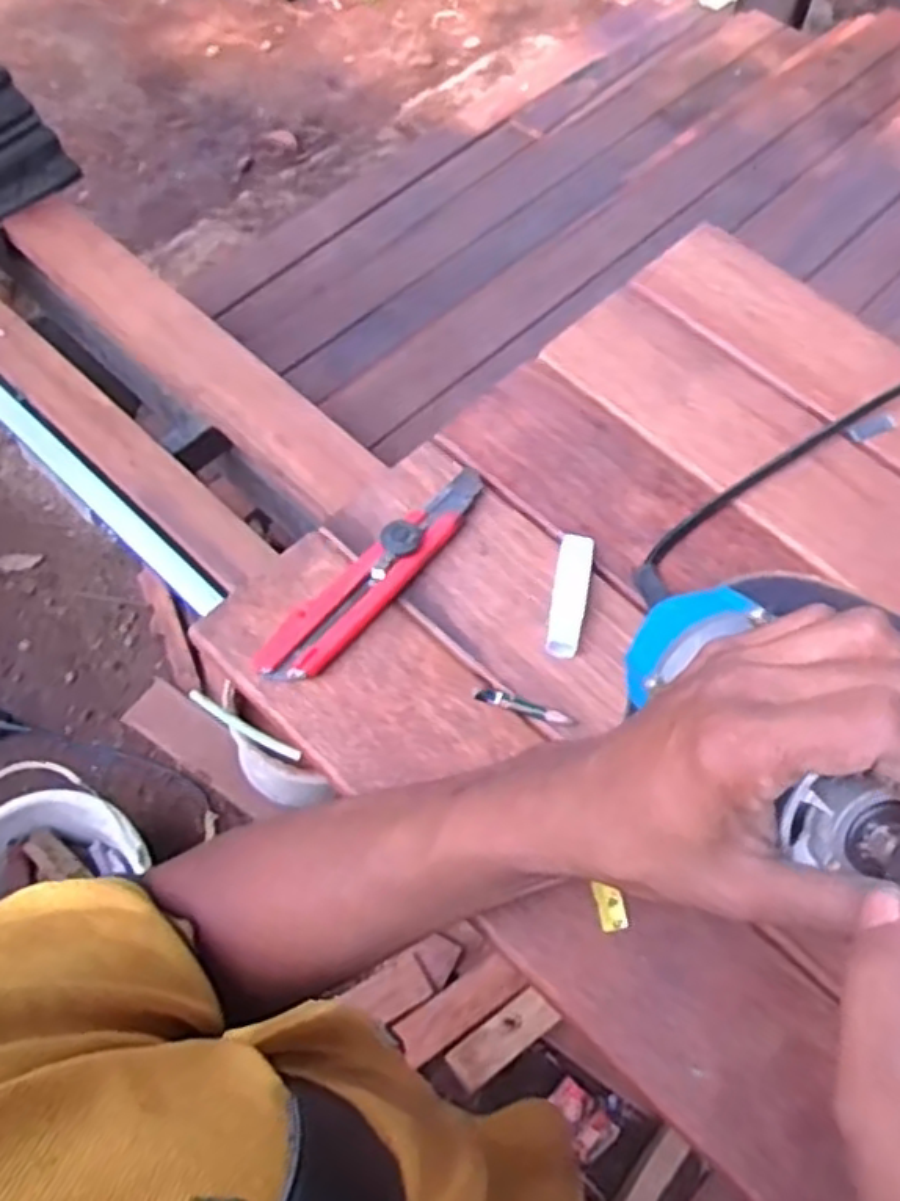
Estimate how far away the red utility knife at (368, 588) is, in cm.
50.8
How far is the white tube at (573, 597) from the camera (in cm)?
50.8
